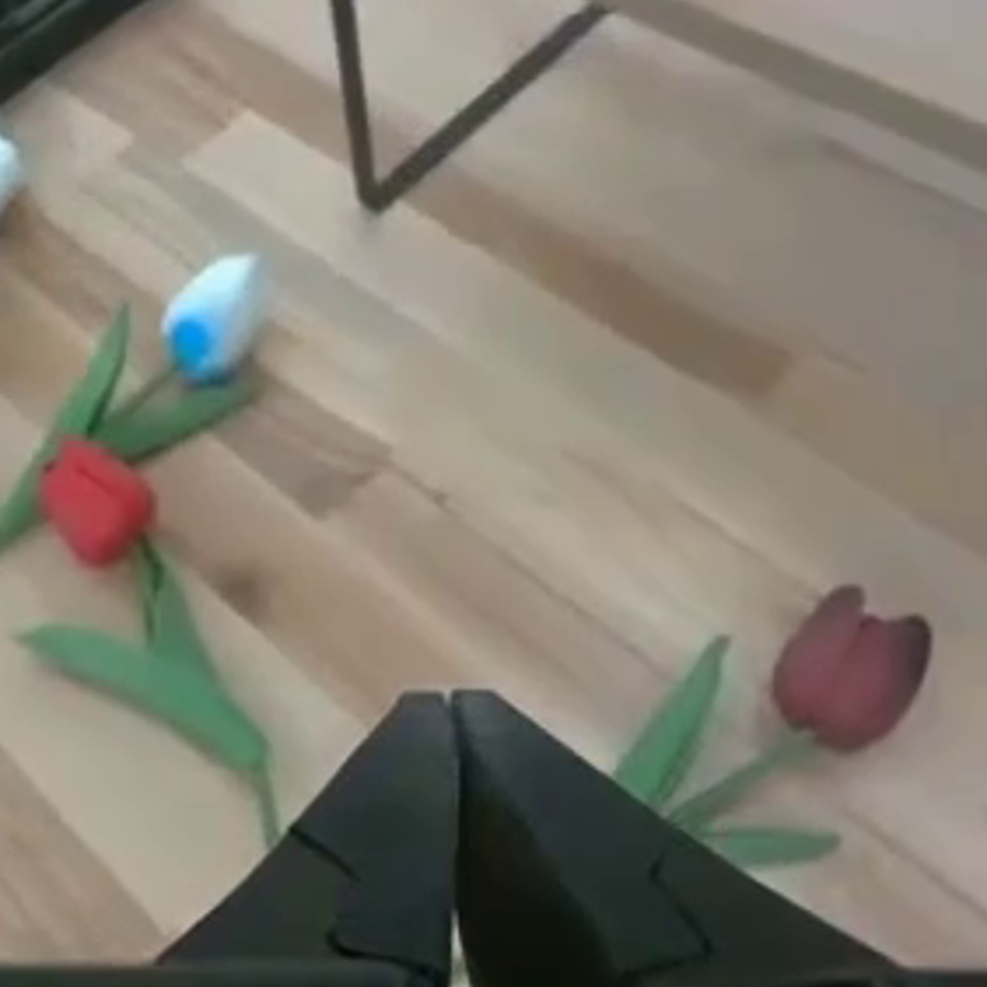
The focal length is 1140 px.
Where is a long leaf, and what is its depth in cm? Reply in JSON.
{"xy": [666, 743], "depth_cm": 34.4}
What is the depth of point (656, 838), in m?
0.075
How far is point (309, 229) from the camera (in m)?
0.483
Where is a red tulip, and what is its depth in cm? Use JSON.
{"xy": [852, 659], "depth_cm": 32.3}
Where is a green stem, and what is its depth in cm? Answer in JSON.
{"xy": [722, 796], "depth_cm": 34.2}
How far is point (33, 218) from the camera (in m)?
0.510
